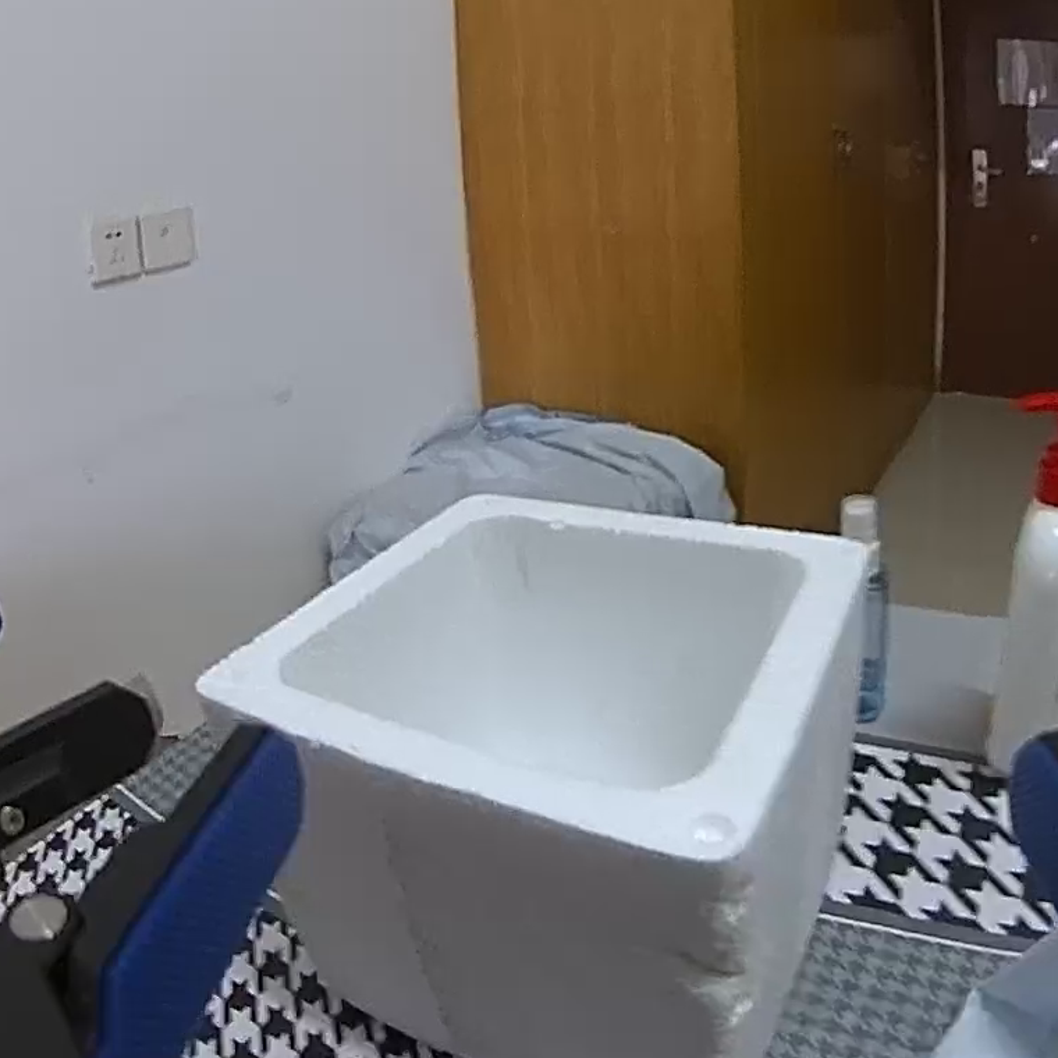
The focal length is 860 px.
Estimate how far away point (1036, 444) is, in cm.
311.2
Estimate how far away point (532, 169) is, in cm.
155.8
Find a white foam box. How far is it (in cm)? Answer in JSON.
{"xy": [571, 731], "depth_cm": 38.9}
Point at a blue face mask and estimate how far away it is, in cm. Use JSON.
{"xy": [1012, 1033], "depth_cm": 25.5}
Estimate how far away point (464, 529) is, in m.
0.350
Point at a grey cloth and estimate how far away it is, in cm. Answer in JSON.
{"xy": [517, 448], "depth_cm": 161.4}
